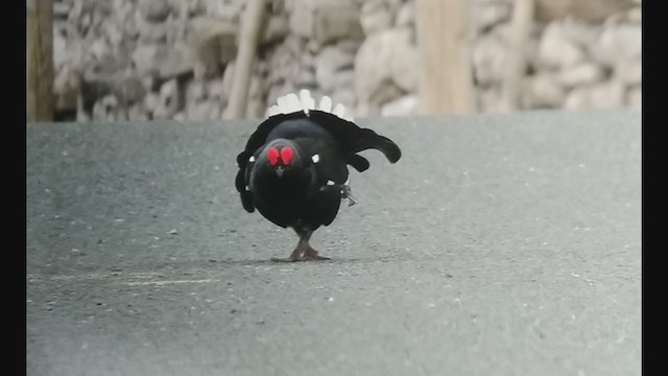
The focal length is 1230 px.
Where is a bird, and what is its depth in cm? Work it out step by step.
Pixel: (304, 166)
Opposite edges: (272, 260), (339, 103)
Size in the image = √((339 − 272)² + (260 − 103)²) = 171 px
Physical size ≈ 44.0 cm
Distance = focal length × physical size ÷ size in the image = 1230 × 44.0 ÷ 171 = 316.5 cm
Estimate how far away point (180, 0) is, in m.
3.29
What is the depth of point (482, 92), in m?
3.23
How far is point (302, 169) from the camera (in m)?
3.13
